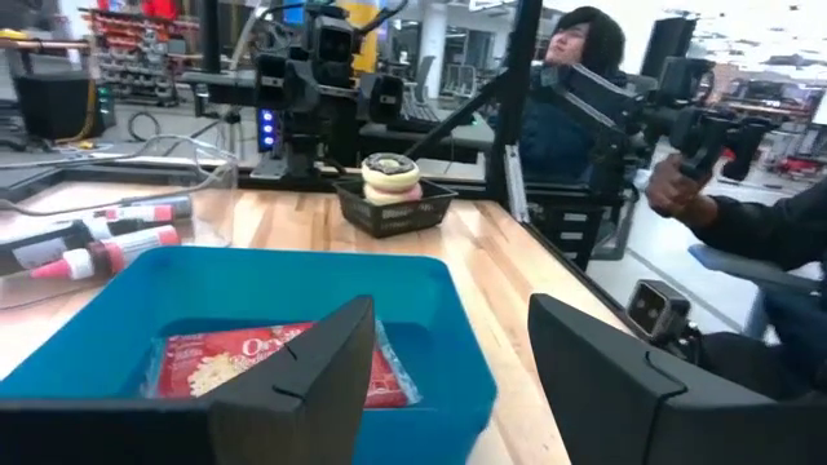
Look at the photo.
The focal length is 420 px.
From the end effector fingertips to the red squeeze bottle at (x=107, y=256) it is 43.4cm.
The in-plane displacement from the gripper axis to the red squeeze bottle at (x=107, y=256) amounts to 31.6cm to the left and 10.3cm down.
